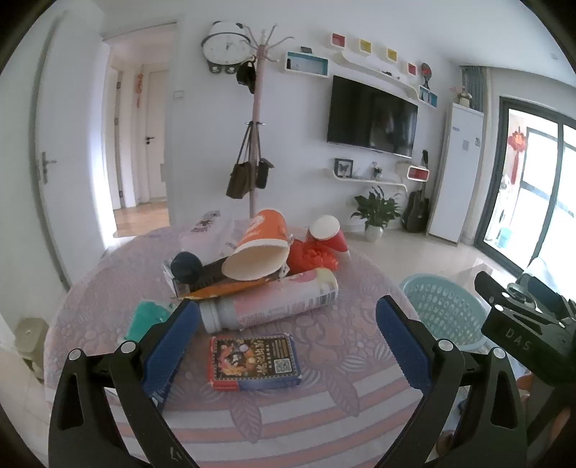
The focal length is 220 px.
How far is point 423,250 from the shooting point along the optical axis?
2047 millimetres

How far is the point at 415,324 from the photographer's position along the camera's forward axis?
0.250ft

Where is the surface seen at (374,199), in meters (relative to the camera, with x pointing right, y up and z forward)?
(0.842, 0.376, 2.010)

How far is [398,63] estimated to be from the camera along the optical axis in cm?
154.7

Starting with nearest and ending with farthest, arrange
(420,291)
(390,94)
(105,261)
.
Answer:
(105,261), (420,291), (390,94)

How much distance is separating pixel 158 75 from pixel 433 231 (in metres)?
4.273

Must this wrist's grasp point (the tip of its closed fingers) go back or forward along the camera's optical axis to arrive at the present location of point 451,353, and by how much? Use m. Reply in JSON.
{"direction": "back", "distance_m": 0.074}

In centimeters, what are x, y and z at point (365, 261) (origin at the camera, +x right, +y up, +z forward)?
(14.6, -4.2, 39.7)

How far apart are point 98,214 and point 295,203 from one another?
1917mm

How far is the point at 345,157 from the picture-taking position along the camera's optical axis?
191.6cm

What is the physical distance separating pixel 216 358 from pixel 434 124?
2.994 meters

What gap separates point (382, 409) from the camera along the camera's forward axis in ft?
0.515

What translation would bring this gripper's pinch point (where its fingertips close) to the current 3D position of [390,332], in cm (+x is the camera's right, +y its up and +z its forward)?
(4.7, -0.8, -4.4)

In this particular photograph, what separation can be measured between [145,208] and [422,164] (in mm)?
3654

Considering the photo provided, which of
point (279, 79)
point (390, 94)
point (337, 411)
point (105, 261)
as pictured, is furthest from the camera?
point (390, 94)

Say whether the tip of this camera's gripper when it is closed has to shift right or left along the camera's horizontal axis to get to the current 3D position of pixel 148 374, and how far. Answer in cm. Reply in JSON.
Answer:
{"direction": "left", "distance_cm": 4.9}

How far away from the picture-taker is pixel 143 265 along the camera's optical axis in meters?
0.338

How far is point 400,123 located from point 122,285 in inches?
96.73

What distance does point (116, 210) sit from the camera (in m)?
2.495

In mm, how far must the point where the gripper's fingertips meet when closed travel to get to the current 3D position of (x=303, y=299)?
132

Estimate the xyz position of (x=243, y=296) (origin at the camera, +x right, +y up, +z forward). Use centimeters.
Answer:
(-4.9, -6.5, 23.8)

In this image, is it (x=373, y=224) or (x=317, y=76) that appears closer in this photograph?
(x=317, y=76)

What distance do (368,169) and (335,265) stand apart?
6.571ft

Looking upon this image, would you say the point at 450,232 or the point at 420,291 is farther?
the point at 450,232

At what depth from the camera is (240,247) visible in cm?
27.8

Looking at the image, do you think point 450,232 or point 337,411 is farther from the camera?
point 450,232

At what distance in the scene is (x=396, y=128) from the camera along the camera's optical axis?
72.96 inches
